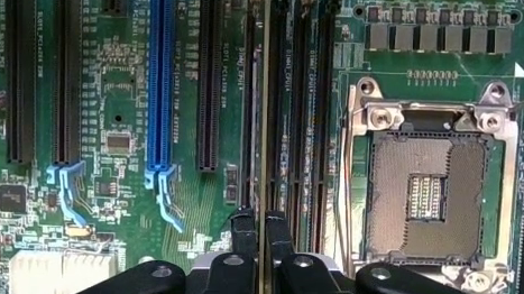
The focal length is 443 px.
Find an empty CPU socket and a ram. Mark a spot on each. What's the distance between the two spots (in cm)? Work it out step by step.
Empty CPU socket: at (425, 194), depth ≈ 19.0 cm
Ram: at (262, 101), depth ≈ 18.7 cm
Difference across the image ≈ 8.2 cm
Depth difference = 19.0 − 18.7 = 0.3 cm
Straight-line distance = √(difference across the image² + depth difference²) = √(8.2² + 0.3²) = 8.2 cm
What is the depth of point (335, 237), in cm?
19.2
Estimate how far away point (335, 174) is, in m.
0.190
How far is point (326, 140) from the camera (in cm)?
18.6
